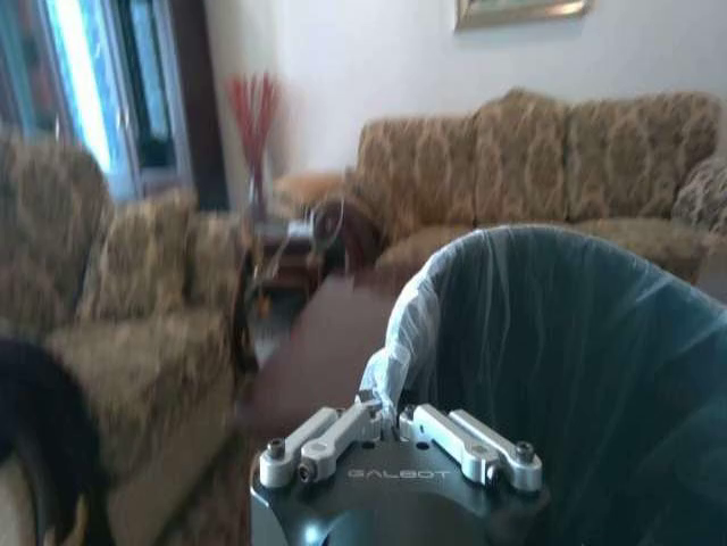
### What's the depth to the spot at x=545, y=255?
0.28 metres

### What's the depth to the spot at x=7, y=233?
1.23 metres

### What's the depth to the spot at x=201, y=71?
2.68 metres

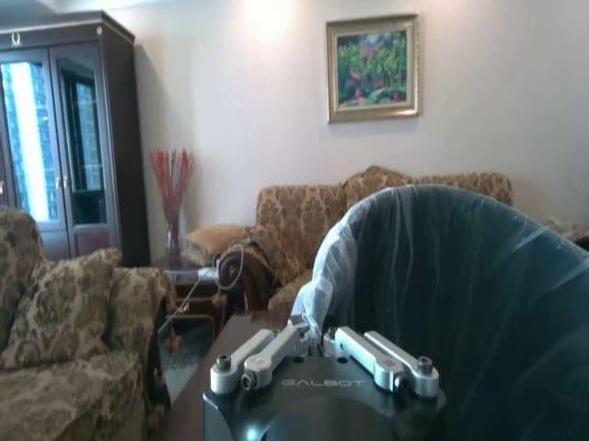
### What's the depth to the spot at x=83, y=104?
2.52 metres

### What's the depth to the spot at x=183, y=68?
2.82 metres

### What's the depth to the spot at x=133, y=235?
2.73 metres

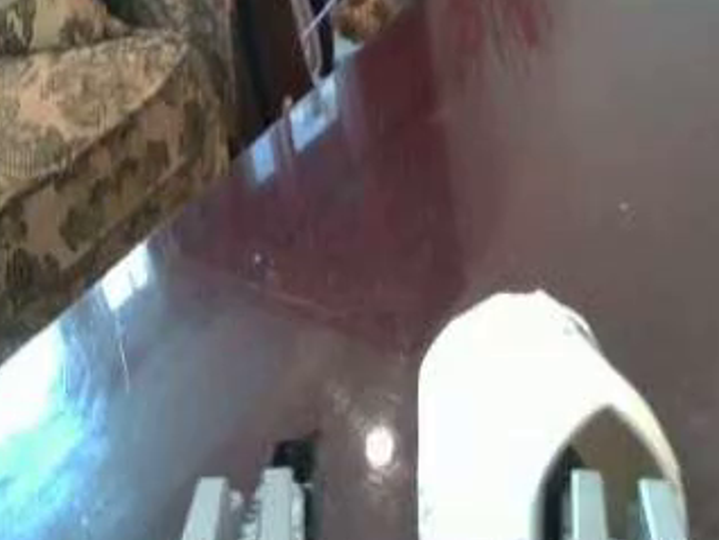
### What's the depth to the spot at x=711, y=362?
0.27 metres

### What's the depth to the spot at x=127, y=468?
0.31 metres

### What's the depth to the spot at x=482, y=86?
0.47 metres

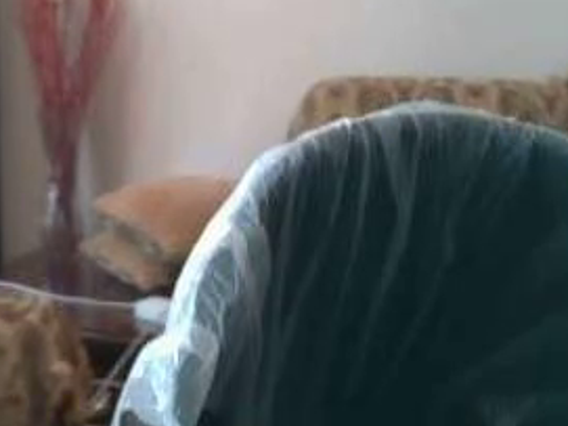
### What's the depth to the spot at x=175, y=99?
2.38 metres

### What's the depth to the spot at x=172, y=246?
1.79 metres

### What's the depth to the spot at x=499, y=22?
2.25 metres

